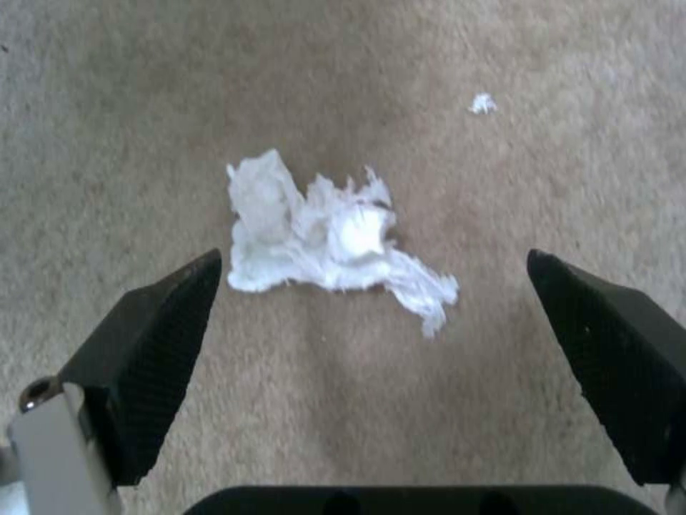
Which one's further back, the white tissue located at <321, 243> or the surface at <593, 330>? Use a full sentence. Of the white tissue located at <321, 243> and the surface at <593, 330>, the more distant from the viewpoint is the white tissue located at <321, 243>.
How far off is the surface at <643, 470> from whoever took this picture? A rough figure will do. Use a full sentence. The depth of the surface at <643, 470> is 76 millimetres.
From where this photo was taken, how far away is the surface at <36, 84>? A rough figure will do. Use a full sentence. The depth of the surface at <36, 84> is 190 millimetres.
